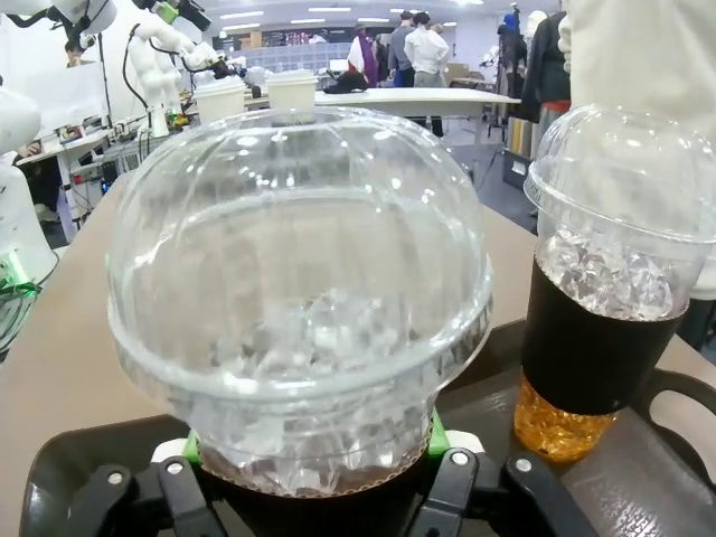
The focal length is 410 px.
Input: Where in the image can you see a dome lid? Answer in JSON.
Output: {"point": [300, 295]}
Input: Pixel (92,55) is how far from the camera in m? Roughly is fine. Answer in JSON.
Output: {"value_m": 2.0}
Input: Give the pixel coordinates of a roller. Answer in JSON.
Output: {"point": null}
